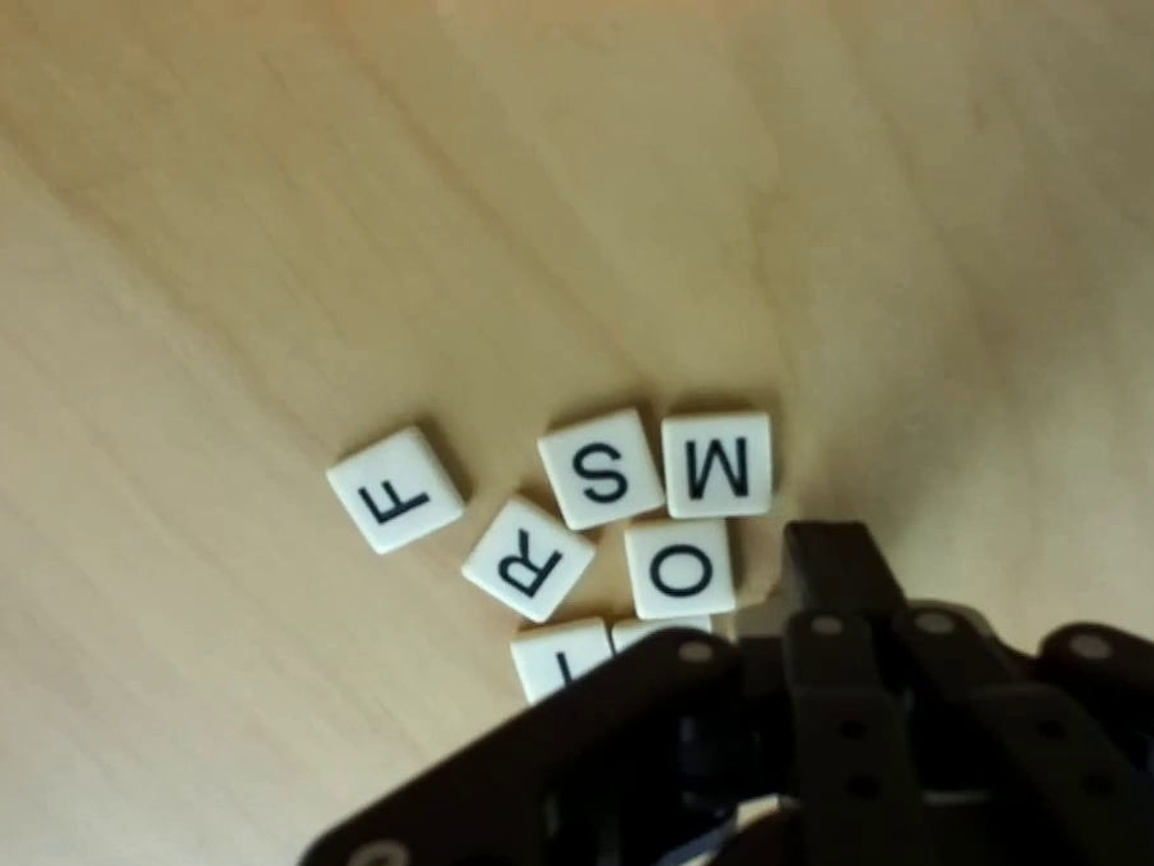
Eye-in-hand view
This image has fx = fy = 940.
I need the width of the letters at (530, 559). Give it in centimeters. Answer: About 1.9 centimeters, judging by the image.
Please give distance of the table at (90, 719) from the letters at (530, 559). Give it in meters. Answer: About 0.101 meters, straight-line.
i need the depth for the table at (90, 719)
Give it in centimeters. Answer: It's roughly 19.2 centimeters from the lens.
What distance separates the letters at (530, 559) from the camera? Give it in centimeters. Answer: Close to 17.1 centimeters.
